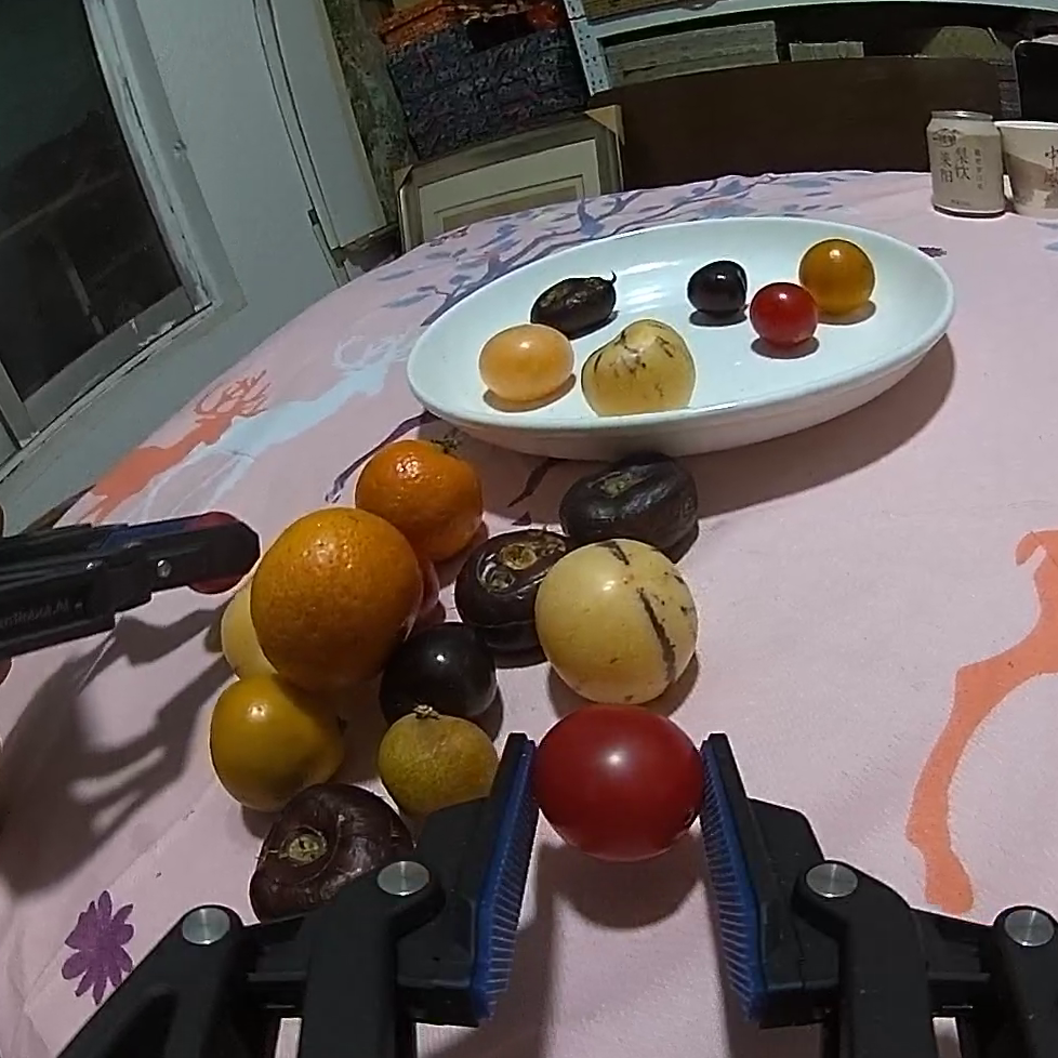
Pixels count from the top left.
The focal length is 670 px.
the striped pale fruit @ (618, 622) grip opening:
3.7cm
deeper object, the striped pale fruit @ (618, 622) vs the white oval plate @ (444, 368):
The white oval plate
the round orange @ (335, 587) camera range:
13.9cm
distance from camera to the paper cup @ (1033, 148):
37.6cm
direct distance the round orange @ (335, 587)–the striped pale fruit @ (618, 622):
6.4cm
